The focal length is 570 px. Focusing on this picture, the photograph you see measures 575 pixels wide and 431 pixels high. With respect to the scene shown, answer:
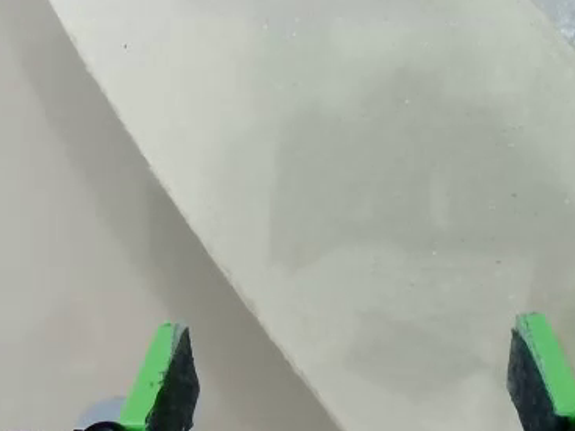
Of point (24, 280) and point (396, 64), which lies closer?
point (396, 64)

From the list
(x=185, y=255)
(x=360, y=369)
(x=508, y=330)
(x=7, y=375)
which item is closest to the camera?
(x=508, y=330)

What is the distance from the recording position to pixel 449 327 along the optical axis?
0.505 ft

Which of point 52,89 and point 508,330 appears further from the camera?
point 52,89

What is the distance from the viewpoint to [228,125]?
0.17m

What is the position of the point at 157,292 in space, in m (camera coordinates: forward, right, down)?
(0.257, -0.061, 0.036)

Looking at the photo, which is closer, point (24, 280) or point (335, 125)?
point (335, 125)

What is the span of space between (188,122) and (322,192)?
2.00 inches

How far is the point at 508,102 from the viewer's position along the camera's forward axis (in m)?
0.14

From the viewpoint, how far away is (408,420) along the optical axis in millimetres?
164

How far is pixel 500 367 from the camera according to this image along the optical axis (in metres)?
0.15

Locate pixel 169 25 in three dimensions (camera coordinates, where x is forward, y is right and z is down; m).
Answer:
(0.178, -0.040, -0.062)

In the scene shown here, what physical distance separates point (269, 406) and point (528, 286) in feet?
0.47

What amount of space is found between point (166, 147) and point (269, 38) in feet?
0.16

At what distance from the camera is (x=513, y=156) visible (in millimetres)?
140

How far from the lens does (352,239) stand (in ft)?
0.53

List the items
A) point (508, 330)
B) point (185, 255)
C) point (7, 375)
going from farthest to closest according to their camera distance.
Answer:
1. point (7, 375)
2. point (185, 255)
3. point (508, 330)

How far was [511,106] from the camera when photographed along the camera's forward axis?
0.14 metres

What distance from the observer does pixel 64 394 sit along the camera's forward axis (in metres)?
0.27

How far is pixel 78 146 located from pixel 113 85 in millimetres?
90

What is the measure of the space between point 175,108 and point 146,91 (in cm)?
1.4

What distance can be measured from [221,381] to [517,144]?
0.561 feet

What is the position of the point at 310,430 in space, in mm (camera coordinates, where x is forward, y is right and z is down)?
(240, 9, 96)
